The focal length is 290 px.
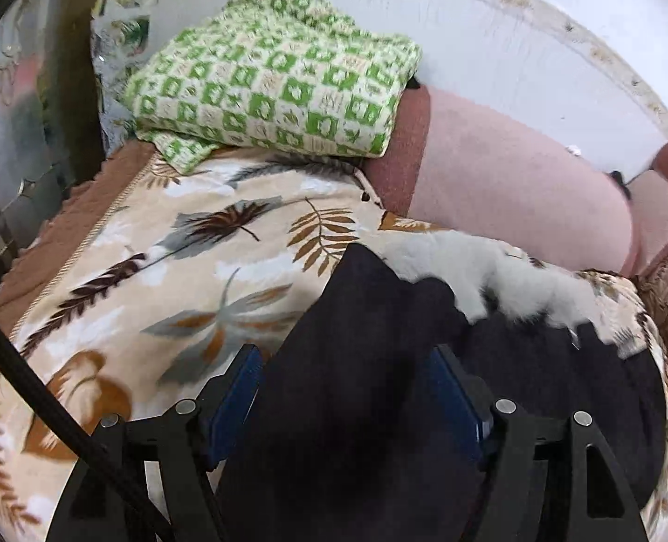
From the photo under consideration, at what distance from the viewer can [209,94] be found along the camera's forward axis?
14.05 inches

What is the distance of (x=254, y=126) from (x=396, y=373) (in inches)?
15.45

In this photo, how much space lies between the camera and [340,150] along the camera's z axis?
0.400 meters

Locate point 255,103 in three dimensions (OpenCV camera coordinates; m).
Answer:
(-0.117, -0.245, 0.357)

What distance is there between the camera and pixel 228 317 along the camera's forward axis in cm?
27.4

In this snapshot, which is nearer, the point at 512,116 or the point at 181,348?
the point at 181,348

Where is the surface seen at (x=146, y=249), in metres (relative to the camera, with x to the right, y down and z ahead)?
(-0.245, -0.028, 0.315)

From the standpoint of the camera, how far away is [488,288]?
0.280m

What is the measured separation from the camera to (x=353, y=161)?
1.643 ft

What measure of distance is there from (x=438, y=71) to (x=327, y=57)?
39.7 centimetres

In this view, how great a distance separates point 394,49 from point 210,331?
0.572m

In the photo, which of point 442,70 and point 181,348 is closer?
point 181,348

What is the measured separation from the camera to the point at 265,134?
0.397m

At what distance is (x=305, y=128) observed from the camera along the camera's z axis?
37.2 centimetres

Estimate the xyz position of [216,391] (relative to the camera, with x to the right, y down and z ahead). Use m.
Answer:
(-0.038, 0.038, 0.080)

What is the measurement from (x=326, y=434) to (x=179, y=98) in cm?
50.3

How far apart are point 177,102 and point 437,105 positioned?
0.470 metres

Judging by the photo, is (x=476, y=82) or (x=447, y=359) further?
(x=476, y=82)

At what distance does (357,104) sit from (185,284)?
0.312 meters

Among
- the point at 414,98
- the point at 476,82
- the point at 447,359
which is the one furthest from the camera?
the point at 476,82

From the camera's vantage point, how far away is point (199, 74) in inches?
13.63

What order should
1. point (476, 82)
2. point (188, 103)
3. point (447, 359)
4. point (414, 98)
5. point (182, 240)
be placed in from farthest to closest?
point (476, 82)
point (414, 98)
point (188, 103)
point (182, 240)
point (447, 359)

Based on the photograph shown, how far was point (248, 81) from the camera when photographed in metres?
0.342
